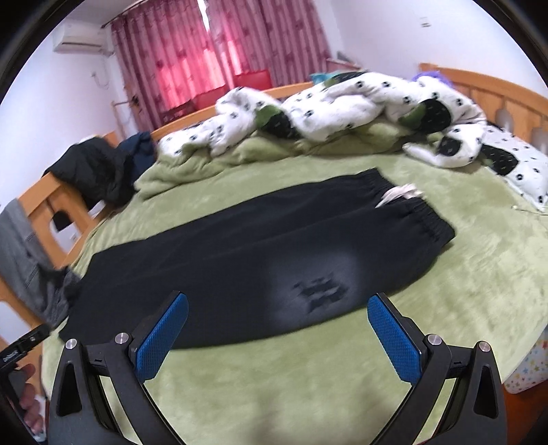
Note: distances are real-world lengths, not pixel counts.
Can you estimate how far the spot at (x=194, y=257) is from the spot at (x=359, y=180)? 0.429 m
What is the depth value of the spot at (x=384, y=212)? 0.350 m
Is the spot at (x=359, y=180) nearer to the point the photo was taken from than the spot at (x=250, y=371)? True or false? False
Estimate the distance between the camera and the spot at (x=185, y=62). 1.594 m
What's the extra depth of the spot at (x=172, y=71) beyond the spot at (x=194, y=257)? 1.185 m
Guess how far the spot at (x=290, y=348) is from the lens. 0.250 m
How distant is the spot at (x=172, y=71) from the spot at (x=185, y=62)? 0.183 m
